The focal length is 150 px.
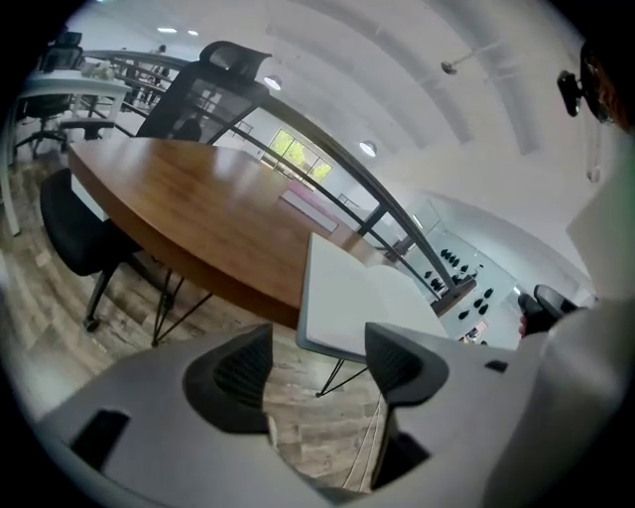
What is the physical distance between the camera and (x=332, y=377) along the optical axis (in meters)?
0.639

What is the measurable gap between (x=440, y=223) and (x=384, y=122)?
3375 mm

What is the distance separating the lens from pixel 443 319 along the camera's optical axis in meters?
2.718

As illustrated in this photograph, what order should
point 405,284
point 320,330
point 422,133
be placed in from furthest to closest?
point 422,133 → point 405,284 → point 320,330

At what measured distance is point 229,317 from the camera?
0.722m

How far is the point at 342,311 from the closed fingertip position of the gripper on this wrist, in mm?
38

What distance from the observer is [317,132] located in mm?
601

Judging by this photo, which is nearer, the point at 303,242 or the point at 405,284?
the point at 303,242

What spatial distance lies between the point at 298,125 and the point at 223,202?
0.688m

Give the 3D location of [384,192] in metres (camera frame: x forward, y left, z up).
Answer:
(0.769, -0.372, 0.335)

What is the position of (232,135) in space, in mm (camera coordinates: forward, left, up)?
(4205, 3130, 4293)

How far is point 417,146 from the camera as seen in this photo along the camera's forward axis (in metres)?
3.266

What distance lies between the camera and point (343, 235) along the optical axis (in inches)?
17.78

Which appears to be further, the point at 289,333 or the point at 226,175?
the point at 289,333

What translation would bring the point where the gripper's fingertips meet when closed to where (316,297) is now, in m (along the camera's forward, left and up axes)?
(0.027, 0.010, 0.011)

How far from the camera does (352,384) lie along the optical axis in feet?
2.876

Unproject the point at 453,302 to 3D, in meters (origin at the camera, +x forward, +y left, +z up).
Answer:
(1.410, -1.659, -0.610)

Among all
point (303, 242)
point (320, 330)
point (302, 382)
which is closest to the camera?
point (320, 330)

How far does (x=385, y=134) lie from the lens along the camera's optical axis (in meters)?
3.724

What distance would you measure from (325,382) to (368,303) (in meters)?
0.951

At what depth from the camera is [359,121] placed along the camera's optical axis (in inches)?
151.24

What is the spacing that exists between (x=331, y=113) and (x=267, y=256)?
5805 mm

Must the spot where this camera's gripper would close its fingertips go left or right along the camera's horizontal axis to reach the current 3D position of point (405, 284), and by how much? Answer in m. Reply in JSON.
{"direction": "right", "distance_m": 0.177}

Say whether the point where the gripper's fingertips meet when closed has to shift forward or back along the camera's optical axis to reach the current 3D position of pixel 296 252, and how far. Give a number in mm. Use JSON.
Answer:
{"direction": "forward", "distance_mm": 75}

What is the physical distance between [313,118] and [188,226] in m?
5.926

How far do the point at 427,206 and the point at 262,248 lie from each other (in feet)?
15.233

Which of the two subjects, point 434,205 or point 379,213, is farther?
point 434,205
